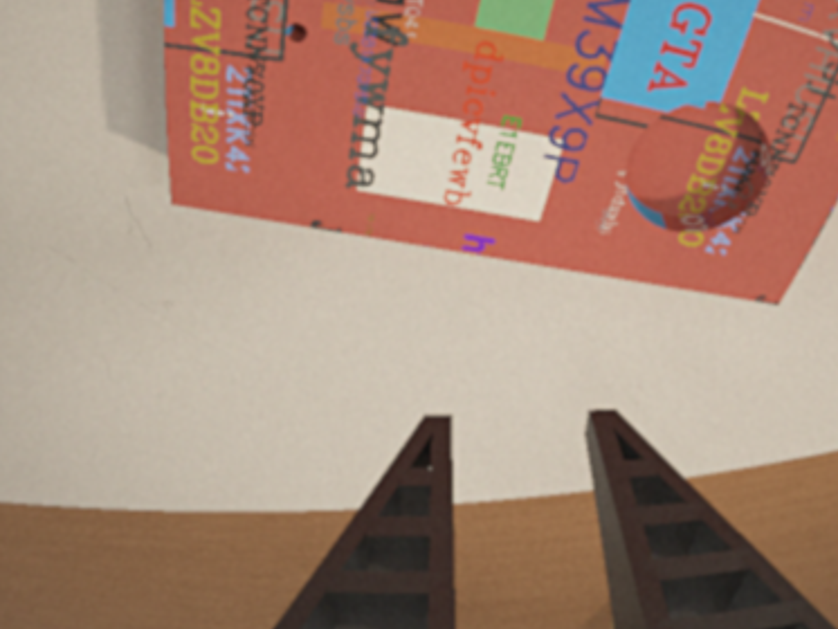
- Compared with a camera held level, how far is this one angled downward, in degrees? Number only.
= 46
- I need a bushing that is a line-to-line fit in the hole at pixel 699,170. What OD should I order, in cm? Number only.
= 3
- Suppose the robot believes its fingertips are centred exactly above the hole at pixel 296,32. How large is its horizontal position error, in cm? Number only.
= 6
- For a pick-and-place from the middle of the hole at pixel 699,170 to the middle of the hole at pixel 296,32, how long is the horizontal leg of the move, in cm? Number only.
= 9
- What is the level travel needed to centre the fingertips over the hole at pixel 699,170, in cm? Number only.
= 4
